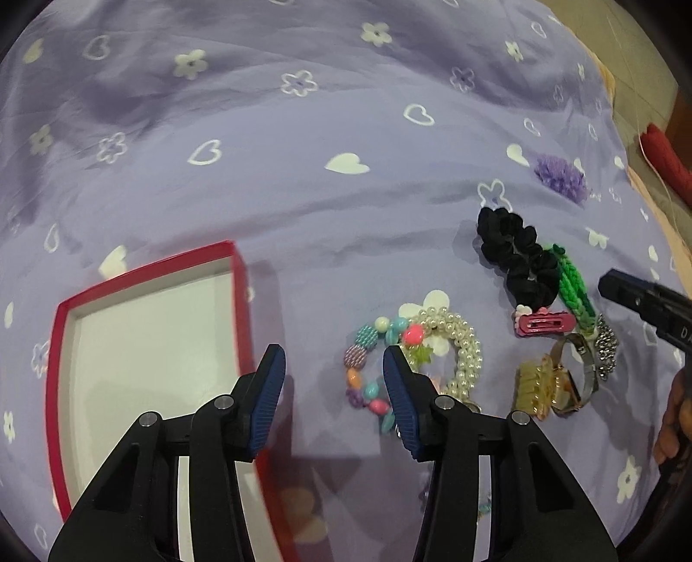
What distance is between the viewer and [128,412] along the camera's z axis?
5.30 inches

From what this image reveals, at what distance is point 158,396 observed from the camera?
0.142 m

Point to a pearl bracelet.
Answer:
[465,345]

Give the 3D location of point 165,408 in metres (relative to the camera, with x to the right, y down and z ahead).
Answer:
(-0.112, 0.082, 0.138)

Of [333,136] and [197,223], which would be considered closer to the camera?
[197,223]

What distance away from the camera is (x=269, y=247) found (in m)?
0.190

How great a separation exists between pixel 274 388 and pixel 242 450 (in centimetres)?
3.6

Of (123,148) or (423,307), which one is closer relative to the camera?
(423,307)

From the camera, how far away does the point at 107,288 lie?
0.543ft

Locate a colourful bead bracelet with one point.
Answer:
[367,367]

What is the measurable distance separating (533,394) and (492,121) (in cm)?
35.3

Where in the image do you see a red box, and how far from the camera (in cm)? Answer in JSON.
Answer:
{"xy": [235, 302], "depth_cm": 14.5}

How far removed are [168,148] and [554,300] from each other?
399 millimetres

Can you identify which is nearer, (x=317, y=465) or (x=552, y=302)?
(x=317, y=465)

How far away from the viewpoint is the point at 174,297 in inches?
7.01

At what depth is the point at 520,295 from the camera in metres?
0.156

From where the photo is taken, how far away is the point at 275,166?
0.713 ft

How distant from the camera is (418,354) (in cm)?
14.3

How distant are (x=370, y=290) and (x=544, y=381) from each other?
0.424 ft

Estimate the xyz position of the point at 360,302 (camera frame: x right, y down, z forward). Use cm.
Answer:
(1.7, 1.1, 16.8)
